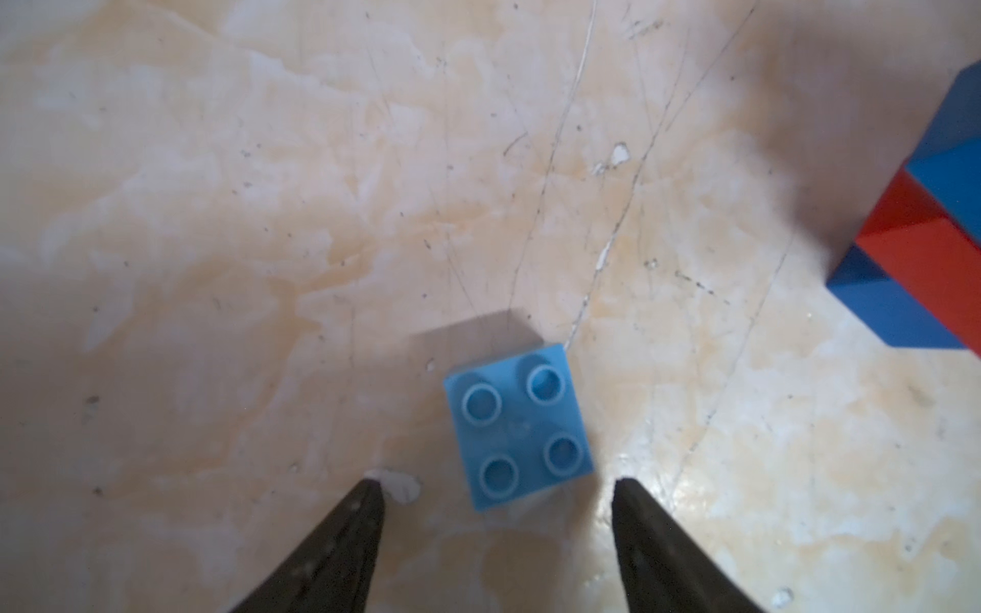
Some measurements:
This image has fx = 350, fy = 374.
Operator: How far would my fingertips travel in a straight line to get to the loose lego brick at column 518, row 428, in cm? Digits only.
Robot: 2.5
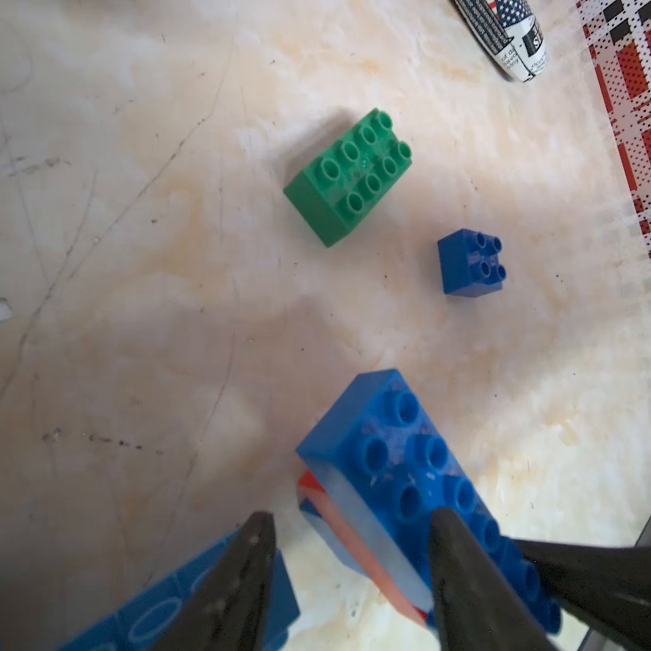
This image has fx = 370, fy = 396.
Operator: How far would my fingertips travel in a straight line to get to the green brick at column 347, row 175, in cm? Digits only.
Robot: 13.1
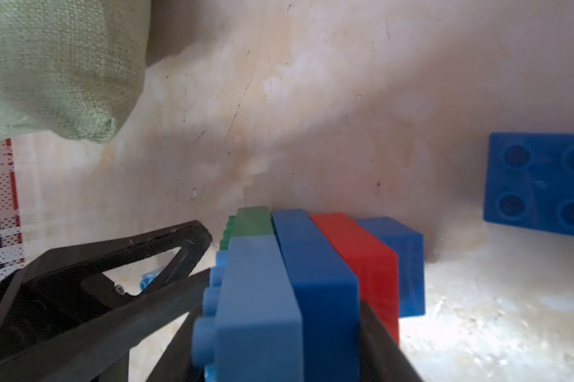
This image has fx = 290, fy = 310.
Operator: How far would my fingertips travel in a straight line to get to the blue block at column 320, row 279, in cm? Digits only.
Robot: 2.6
